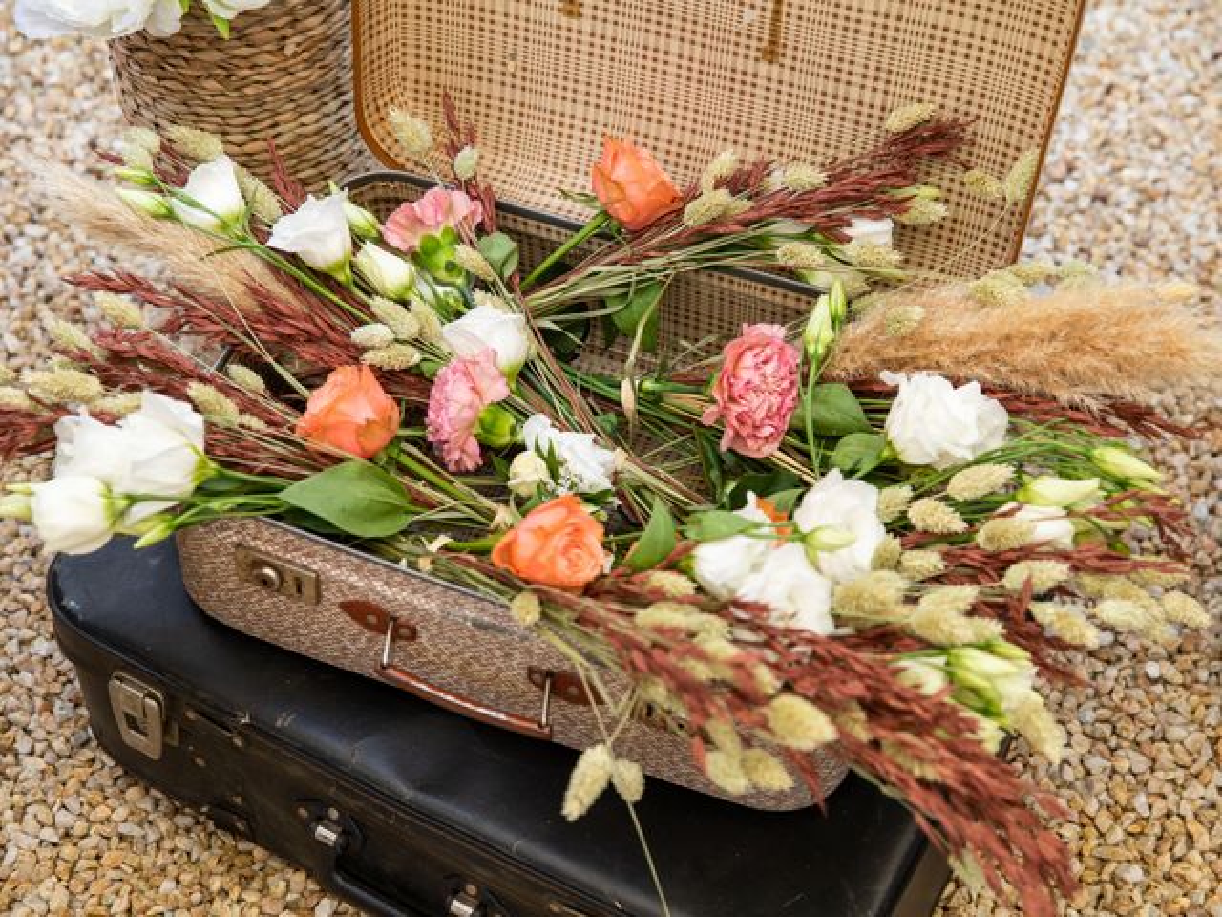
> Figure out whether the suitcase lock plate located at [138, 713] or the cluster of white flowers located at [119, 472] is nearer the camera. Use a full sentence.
Between the suitcase lock plate located at [138, 713] and the cluster of white flowers located at [119, 472], the nearer to the camera turns out to be the cluster of white flowers.
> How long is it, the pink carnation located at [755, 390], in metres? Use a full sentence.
The object referred to as the pink carnation located at [755, 390] is roughly 0.066 m long.
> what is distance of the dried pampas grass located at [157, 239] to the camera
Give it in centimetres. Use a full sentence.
Relative to the camera, the dried pampas grass located at [157, 239] sits at a depth of 115.0 cm.
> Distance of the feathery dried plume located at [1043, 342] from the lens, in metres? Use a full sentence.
From the viewpoint of this photo, the feathery dried plume located at [1043, 342] is 1.081 m away.
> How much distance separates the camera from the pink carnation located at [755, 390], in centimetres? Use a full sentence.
From where the picture was taken, the pink carnation located at [755, 390] is about 111.8 cm away.
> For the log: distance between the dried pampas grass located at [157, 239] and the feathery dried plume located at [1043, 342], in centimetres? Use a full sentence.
As the crow flies, the dried pampas grass located at [157, 239] to the feathery dried plume located at [1043, 342] is 45.7 cm.
